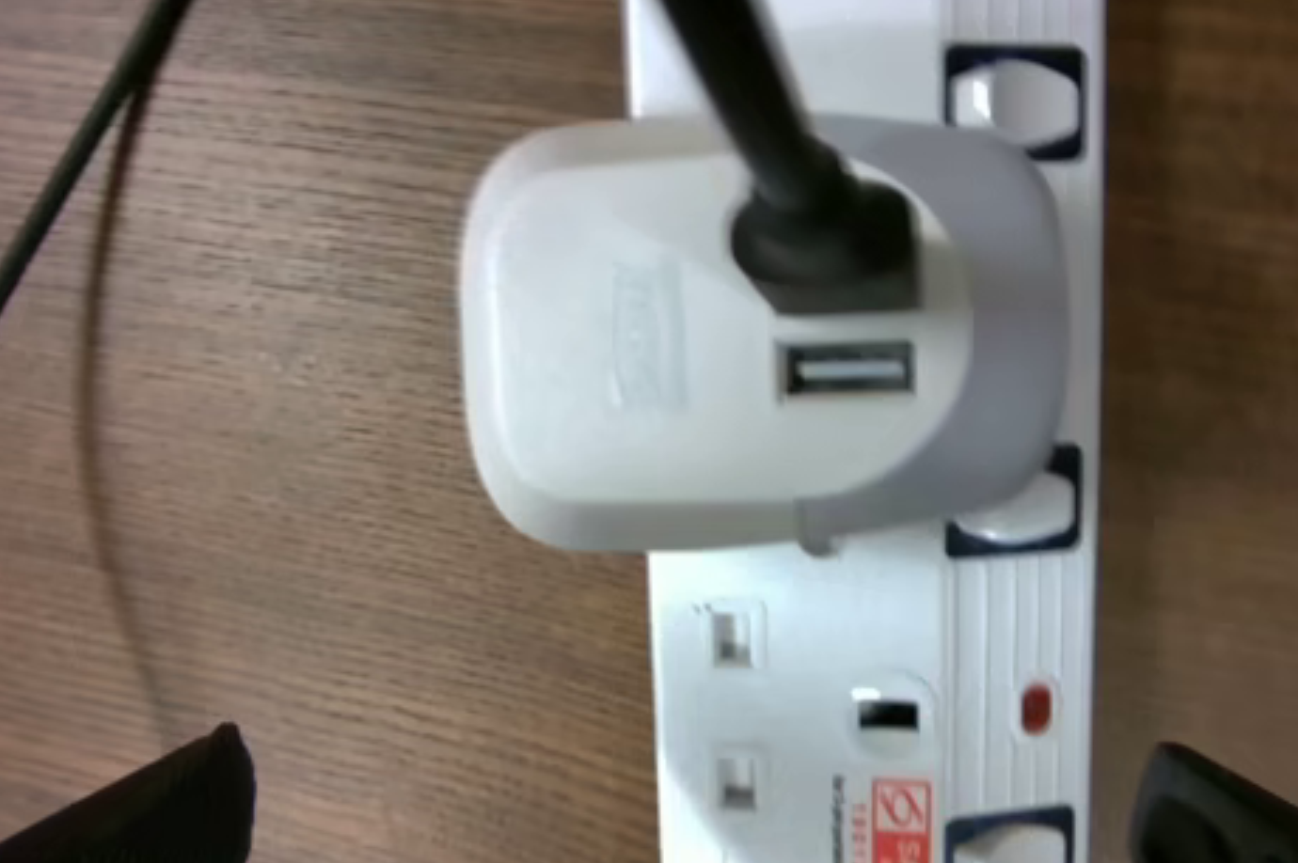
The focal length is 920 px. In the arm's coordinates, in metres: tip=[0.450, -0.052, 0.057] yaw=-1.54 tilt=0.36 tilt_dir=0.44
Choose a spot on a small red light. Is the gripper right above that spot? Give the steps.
Small red light: at (1036, 698)
Spot straight below the gripper: (734, 661)
Offset right in the image ≈ 0.044 m
Offset up in the image ≈ -0.004 m
Image right, in the arm's axes = (cos(yaw), sin(yaw)) = (cos(-1.54), sin(-1.54)) = (0.031, -1.000)
Image up, in the arm's axes = (-sin(yaw), cos(yaw)) = (1.000, 0.031)
Move = offset right * image right + offset up * image up = 0.044 * (0.031, -1.000) + (-0.004) * (1.000, 0.031) = (-0.003, -0.044) m
New position = tip + move = (0.450, -0.052) + (-0.003, -0.044) = (0.447, -0.096) m
Length of the move = sqrt((-0.003)^2 + (-0.044)^2) = 0.044 m
Lined up (within 0.02 m)? 0.044 >= 0.02, so no
